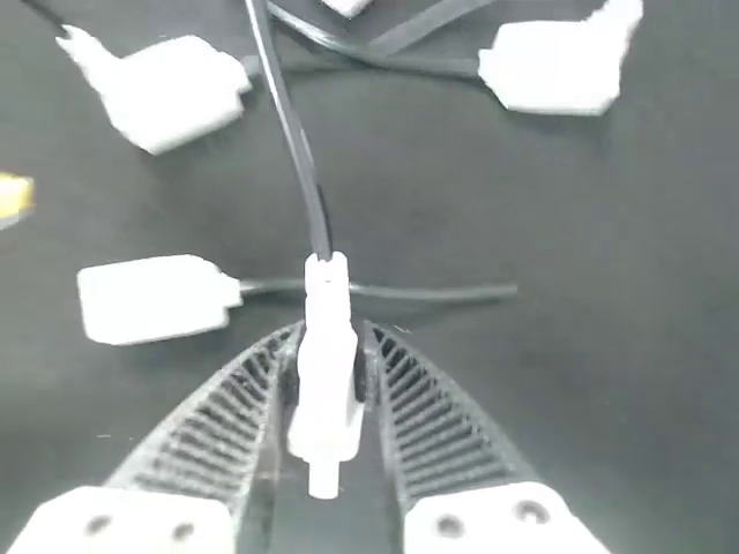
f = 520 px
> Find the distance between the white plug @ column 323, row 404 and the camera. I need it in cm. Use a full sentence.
The camera is separated from the white plug @ column 323, row 404 by 11.9 cm.
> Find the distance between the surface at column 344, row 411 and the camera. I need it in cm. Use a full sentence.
The camera is separated from the surface at column 344, row 411 by 12.0 cm.
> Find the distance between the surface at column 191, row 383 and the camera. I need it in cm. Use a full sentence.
The camera is separated from the surface at column 191, row 383 by 22.8 cm.
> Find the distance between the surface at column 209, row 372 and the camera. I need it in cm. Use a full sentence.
The camera is separated from the surface at column 209, row 372 by 22.9 cm.
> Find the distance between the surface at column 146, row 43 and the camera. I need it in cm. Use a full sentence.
The camera is separated from the surface at column 146, row 43 by 25.4 cm.
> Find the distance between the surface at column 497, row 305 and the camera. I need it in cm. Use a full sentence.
The camera is separated from the surface at column 497, row 305 by 23.7 cm.
